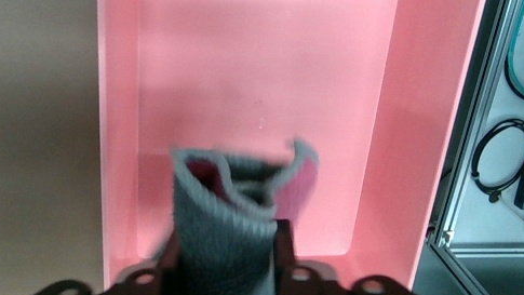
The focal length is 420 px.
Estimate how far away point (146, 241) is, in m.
0.404
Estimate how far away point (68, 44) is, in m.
0.337
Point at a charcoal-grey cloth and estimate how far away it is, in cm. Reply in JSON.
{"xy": [223, 238], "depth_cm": 12.7}
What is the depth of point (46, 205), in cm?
37.8
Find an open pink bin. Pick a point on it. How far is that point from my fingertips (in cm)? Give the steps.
Where the fingertips would meet: pixel (234, 240), depth ~ 16.4 cm
Open pink bin: pixel (388, 97), depth ~ 38.1 cm
Ahead = object depth - fingertip depth = 38.1 - 16.4 = 21.7 cm
Right of the fingertips ~ 12.6 cm
Down from the fingertips ~ -5.1 cm
Straight-line distance = sqrt(ahead**2 + right**2 + down**2) = sqrt(21.7**2 + 12.6**2 + (-5.1)**2) = 25.6 cm
